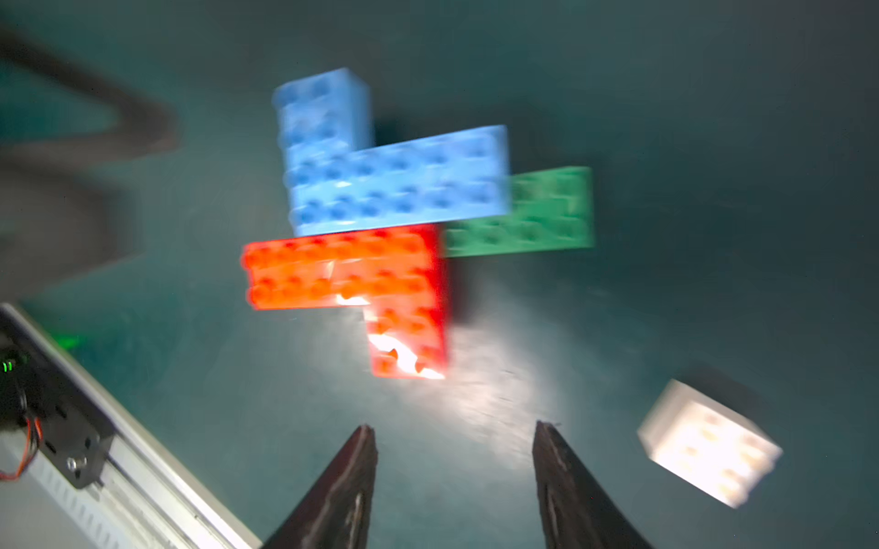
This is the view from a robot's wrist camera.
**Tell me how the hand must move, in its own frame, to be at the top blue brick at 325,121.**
It's 5.7 cm left, 8.3 cm up and 8.7 cm forward.

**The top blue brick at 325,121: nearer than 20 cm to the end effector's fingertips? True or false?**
True

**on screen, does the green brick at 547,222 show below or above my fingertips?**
The green brick at 547,222 appears above the fingertips in the photo.

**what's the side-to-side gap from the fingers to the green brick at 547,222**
It comes to 4.2 cm right.

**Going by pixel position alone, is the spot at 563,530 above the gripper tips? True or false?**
False.

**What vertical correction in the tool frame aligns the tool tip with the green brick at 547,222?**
Move 4.5 cm up.

